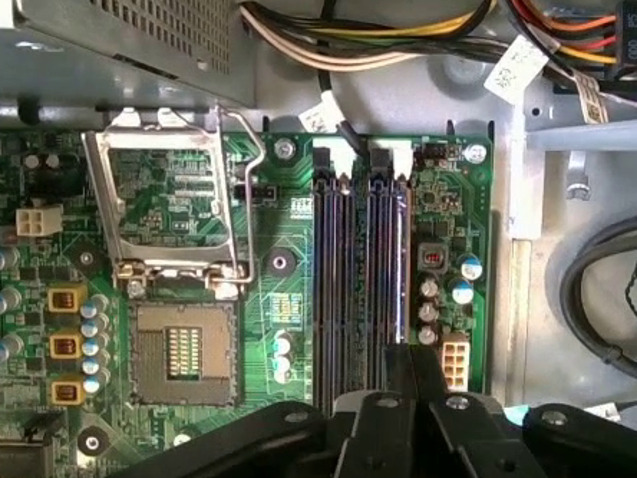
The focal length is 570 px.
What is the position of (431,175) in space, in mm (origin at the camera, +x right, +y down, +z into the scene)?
(43, -24, 212)

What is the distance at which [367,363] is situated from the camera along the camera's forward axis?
0.220m

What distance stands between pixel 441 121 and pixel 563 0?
62mm

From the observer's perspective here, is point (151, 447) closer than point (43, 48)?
No

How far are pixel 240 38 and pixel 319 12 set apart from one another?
38 millimetres

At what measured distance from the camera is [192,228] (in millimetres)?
223

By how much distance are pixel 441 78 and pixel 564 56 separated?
0.052 metres

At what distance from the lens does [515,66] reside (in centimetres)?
17.9

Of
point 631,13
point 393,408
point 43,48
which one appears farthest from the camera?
point 631,13

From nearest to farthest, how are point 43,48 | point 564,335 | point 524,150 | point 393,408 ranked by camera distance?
point 43,48
point 393,408
point 524,150
point 564,335

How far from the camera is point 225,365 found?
22.9 cm

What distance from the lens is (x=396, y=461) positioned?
0.093 m

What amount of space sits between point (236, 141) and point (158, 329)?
7.9 centimetres

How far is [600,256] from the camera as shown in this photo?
0.710 ft

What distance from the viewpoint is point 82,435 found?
0.240 metres

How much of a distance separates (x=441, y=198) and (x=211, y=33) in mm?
103

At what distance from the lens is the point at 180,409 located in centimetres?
23.6

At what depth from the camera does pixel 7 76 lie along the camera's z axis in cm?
13.2

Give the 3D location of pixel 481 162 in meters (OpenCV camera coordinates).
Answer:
(0.062, -0.029, 0.211)

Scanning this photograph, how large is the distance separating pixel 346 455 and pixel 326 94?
0.145 meters

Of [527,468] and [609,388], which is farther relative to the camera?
[609,388]

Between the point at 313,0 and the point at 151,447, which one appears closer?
the point at 313,0

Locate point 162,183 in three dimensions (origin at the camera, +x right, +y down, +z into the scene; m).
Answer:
(-0.059, -0.022, 0.221)
